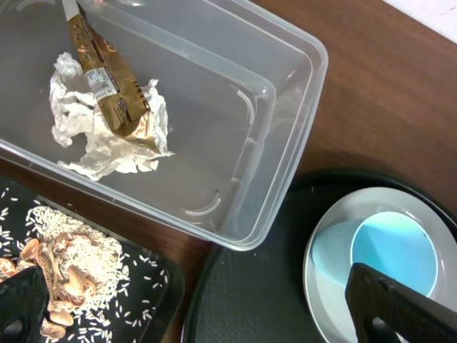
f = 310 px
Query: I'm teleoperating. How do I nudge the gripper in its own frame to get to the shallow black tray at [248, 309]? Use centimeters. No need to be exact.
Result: Right 5 cm / down 19 cm / forward 15 cm.
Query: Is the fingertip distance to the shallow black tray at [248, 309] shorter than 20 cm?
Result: No.
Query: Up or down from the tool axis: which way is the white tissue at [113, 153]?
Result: Down.
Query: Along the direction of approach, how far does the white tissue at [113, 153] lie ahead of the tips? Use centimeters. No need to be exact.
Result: 17 cm.
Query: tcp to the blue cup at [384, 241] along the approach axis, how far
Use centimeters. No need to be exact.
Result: 16 cm.
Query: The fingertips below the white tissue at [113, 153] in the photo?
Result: Yes.
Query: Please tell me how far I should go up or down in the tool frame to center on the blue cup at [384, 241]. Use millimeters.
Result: Down 111 mm.
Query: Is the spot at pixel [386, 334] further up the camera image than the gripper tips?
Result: No.
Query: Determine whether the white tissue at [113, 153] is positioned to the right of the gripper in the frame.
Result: No.
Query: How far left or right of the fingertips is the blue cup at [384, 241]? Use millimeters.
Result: Right 171 mm.
